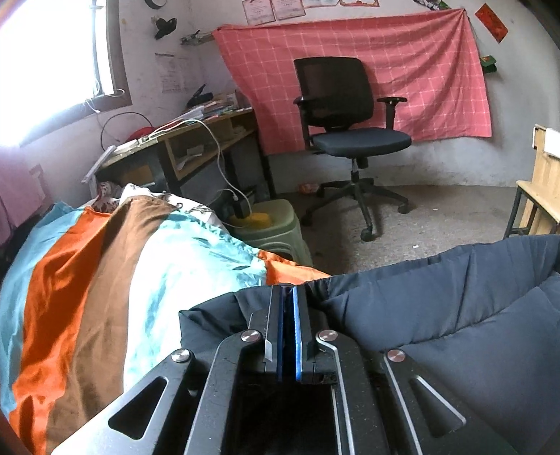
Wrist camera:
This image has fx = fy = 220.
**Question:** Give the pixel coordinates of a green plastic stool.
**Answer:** (275, 227)

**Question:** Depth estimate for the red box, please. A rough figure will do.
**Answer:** There isn't a red box in this view.

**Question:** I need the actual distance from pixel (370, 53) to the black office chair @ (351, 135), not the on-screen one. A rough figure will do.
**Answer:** 27 inches.

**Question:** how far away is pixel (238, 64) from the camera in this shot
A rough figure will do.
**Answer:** 45 inches.

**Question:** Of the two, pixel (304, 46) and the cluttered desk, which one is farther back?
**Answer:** Pixel (304, 46).

